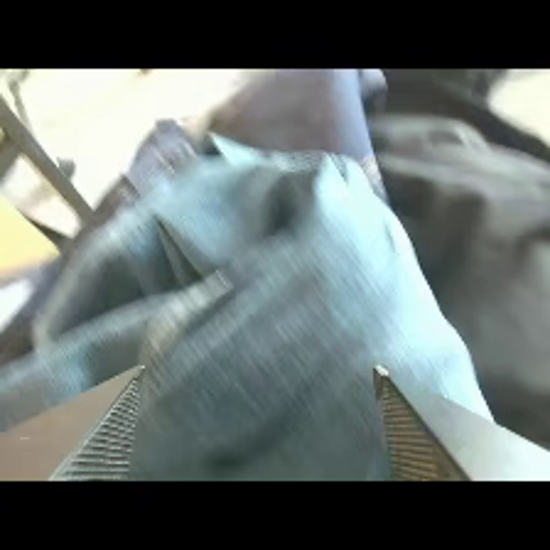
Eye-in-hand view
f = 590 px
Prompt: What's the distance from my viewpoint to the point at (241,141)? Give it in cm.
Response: 38.6 centimeters

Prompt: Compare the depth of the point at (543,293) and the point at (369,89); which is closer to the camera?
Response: the point at (543,293)

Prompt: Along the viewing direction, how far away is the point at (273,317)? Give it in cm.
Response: 19.4 centimeters

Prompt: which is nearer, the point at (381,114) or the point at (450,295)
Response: the point at (450,295)

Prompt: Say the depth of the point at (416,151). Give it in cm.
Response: 38.3 centimeters

